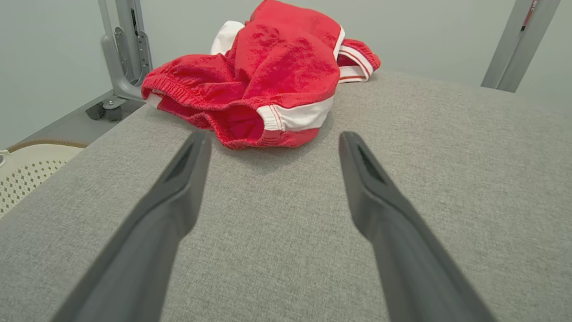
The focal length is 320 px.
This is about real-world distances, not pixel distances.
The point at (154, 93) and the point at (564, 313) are 37.9 cm apart.
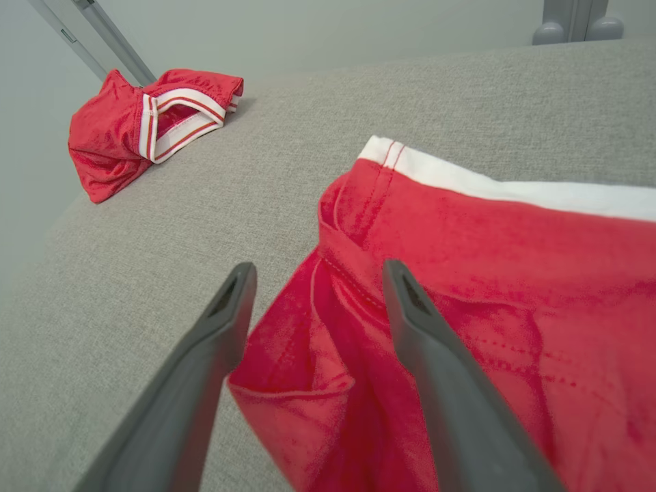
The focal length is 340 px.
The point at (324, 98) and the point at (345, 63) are 40.6 cm apart.
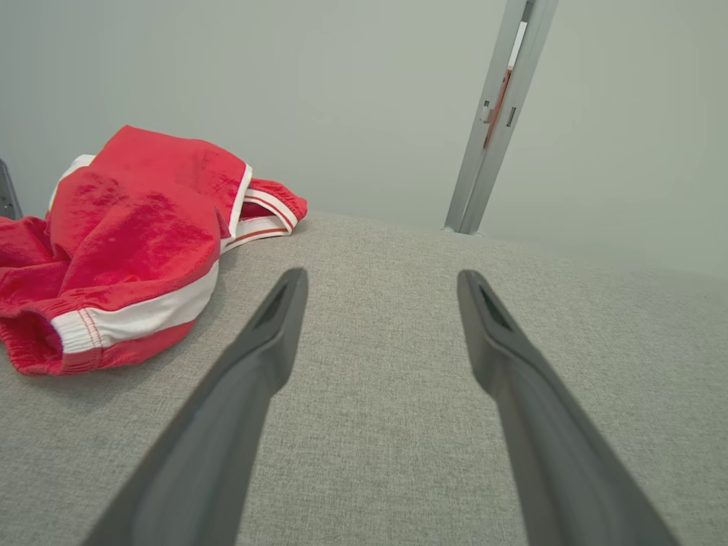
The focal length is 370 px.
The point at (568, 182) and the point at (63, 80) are 100.3 cm apart.
